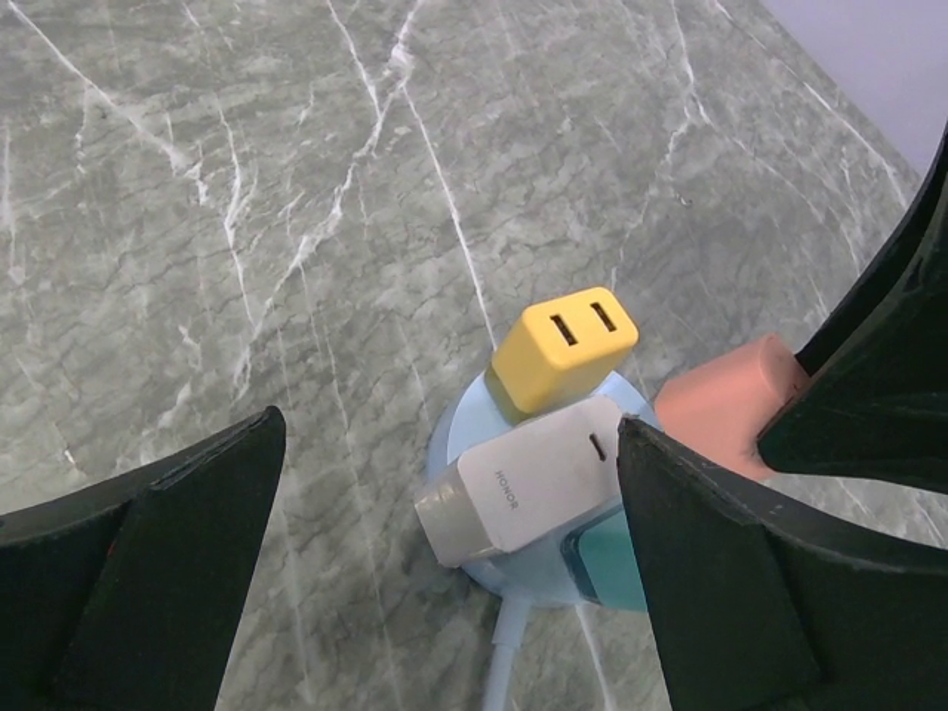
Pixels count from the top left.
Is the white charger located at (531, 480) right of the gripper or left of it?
Right.

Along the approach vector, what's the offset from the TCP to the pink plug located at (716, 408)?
0.03 metres.

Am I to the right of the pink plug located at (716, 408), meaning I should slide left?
No.

